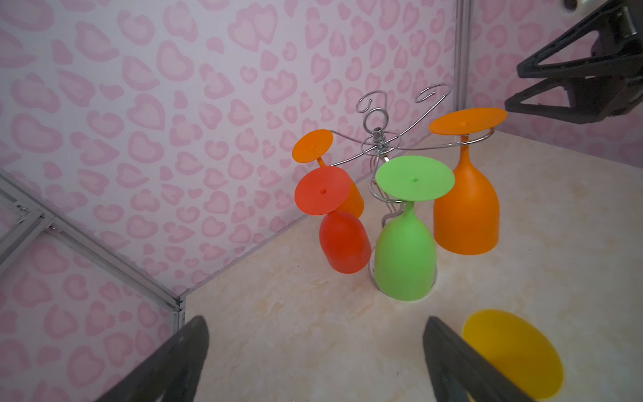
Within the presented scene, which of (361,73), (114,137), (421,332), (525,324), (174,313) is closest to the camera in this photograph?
(525,324)

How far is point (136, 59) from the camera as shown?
0.47 m

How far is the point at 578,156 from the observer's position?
0.56m

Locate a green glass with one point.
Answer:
[405,250]

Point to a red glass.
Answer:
[344, 244]

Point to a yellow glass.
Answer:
(511,351)

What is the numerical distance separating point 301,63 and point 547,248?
0.67 meters

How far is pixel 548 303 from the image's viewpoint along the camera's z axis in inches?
15.28

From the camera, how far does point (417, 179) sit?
23.5 centimetres

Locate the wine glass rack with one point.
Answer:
(377, 146)

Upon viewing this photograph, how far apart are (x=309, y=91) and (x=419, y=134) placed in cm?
46.7

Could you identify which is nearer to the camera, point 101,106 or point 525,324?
point 525,324

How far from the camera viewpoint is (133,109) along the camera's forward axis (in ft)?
1.63

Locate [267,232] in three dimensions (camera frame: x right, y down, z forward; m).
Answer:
(-0.159, 0.103, 0.778)

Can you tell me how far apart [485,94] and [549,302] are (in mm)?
649

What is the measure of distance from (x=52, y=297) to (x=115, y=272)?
0.498 feet

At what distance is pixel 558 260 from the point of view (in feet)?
1.40

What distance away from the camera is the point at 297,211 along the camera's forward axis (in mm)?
788

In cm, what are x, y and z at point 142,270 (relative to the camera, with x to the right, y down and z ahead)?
(-50.1, 19.0, 66.1)

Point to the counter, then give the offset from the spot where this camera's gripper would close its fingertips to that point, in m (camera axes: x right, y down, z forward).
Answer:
(278, 331), offset (-0.080, 0.234, 0.434)

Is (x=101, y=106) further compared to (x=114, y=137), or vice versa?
(x=114, y=137)

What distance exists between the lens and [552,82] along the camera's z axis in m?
0.25
